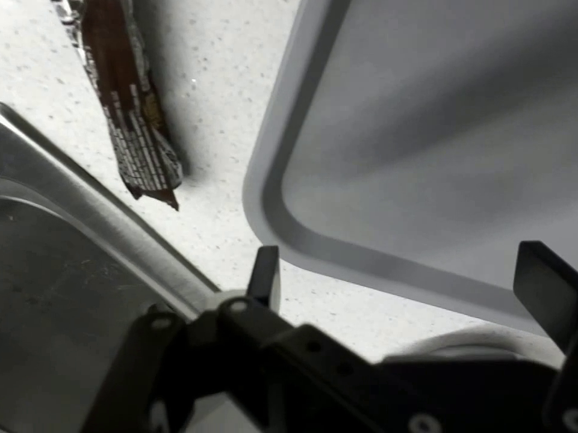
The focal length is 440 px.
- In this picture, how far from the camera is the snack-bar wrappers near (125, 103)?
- about 7.7 inches
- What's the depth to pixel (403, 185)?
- about 9.6 inches
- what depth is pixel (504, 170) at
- about 9.1 inches
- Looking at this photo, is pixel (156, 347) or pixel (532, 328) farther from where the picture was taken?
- pixel (532, 328)
